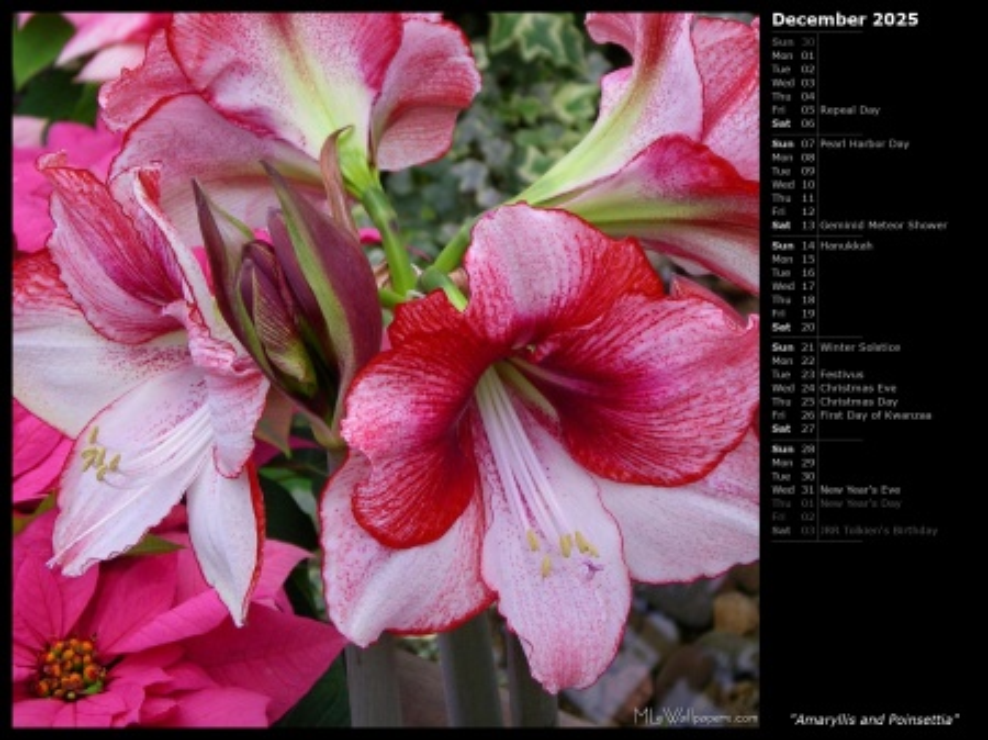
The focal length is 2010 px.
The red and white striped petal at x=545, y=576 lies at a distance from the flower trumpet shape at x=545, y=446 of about 5 cm.
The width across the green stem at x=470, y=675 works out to 2 cm.
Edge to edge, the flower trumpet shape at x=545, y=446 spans 17 cm.
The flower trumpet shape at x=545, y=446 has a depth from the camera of 74 cm.
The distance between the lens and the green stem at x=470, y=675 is 78 cm.
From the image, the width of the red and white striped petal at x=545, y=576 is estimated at 5 cm.
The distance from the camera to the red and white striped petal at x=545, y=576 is 72 cm.
